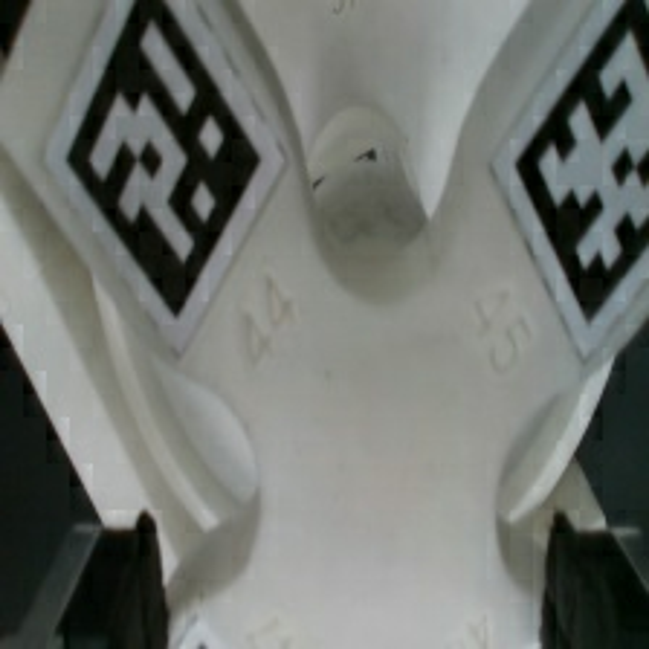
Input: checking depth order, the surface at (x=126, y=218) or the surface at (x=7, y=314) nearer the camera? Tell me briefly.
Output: The surface at (x=126, y=218) sits closer.
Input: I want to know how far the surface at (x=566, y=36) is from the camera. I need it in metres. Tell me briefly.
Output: 0.062 metres.
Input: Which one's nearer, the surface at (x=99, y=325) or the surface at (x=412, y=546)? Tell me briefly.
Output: The surface at (x=412, y=546) sits closer.
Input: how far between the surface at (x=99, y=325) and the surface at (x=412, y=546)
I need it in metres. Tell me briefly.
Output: Looks like 0.152 metres.
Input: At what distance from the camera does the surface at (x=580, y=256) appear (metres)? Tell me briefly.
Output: Estimated at 0.069 metres.
